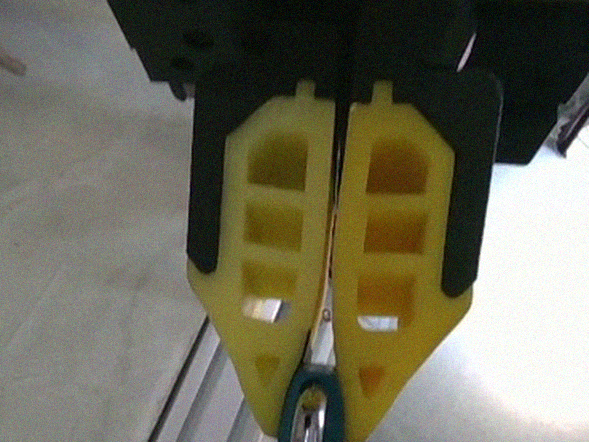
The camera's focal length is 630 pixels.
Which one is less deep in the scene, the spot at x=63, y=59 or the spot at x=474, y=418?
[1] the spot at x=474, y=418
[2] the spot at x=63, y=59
[2] the spot at x=63, y=59
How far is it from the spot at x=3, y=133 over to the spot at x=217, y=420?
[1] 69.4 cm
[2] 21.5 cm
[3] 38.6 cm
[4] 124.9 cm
[2] 21.5 cm
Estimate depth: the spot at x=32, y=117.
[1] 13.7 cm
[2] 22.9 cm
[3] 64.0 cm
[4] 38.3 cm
[4] 38.3 cm
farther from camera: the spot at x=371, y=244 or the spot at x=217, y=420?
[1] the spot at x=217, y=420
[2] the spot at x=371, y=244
[1] the spot at x=217, y=420
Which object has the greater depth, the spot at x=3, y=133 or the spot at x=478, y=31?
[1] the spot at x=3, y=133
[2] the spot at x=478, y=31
[1] the spot at x=3, y=133
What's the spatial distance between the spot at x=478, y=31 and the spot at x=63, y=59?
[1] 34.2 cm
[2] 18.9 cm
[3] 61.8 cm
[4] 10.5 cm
[1] 34.2 cm
